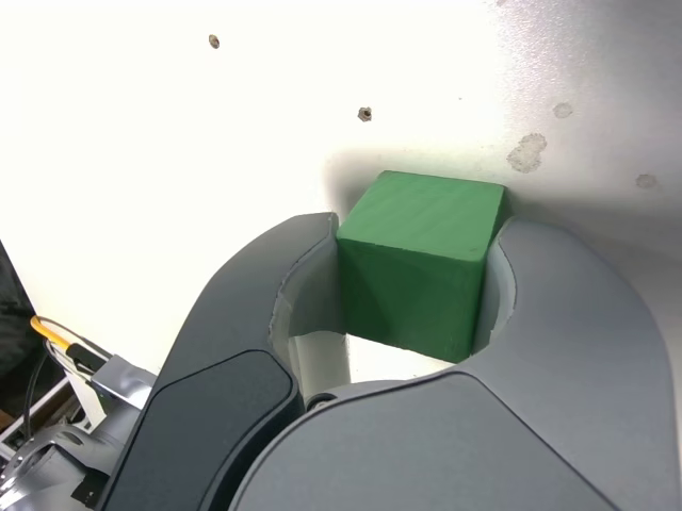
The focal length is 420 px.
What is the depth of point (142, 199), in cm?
21.6
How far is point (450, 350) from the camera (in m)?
0.113
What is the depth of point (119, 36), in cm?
15.6
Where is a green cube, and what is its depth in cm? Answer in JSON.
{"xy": [416, 238], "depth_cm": 10.5}
